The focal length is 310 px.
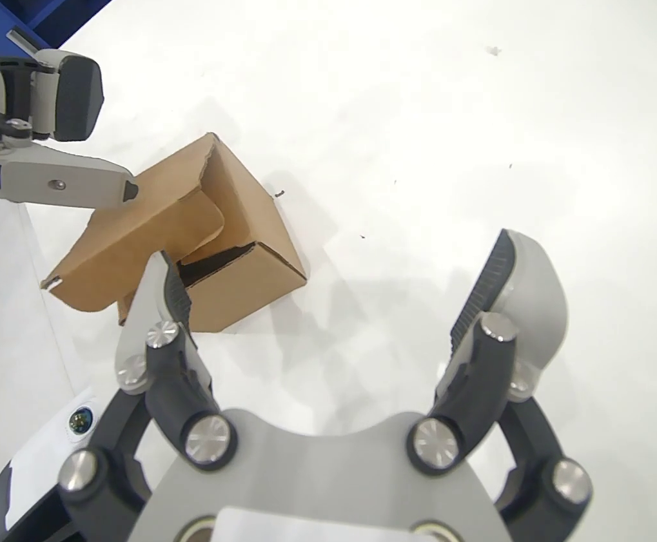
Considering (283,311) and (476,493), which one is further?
(283,311)

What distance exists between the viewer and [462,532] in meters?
0.052

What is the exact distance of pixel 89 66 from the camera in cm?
17.5

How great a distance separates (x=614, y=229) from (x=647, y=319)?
2.12 inches

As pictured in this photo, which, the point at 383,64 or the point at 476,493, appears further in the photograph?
the point at 383,64

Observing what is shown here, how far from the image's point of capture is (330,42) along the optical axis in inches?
10.51

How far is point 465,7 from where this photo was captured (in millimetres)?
240

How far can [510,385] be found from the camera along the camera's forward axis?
74mm

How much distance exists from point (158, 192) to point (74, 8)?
1.238 m

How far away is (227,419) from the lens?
6.2 cm

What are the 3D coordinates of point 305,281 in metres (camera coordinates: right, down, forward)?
(-0.012, 0.006, 0.214)

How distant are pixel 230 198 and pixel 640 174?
0.816 feet

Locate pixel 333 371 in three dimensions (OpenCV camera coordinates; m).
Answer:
(0.006, 0.062, 0.201)

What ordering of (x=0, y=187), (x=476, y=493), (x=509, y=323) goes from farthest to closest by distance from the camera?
(x=0, y=187)
(x=509, y=323)
(x=476, y=493)

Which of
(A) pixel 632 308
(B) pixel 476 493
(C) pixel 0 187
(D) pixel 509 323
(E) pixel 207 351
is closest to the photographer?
(B) pixel 476 493

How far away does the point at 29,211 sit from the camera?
0.304 meters

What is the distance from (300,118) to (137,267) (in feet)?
0.620

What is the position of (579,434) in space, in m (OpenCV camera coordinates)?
(0.131, 0.085, 0.166)

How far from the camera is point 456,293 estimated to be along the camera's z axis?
0.638ft

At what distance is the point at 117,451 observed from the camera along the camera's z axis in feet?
0.235

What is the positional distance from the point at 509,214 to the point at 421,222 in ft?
0.177

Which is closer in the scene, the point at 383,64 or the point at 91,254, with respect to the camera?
the point at 91,254

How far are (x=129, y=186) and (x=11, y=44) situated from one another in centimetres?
116.2
